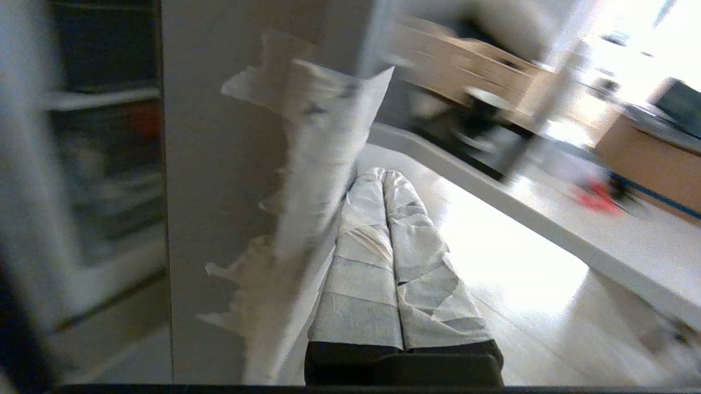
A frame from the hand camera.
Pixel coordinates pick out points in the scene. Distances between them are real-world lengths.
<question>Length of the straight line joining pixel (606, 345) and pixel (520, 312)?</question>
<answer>roughly 0.47 m</answer>
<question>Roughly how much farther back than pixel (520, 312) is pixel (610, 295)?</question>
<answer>roughly 0.32 m</answer>
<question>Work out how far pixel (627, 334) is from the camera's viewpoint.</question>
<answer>roughly 1.87 m</answer>
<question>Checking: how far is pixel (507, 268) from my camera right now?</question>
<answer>roughly 1.96 m</answer>
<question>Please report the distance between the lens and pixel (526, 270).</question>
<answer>roughly 2.01 m</answer>
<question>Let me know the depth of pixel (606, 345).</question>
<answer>roughly 1.76 m</answer>
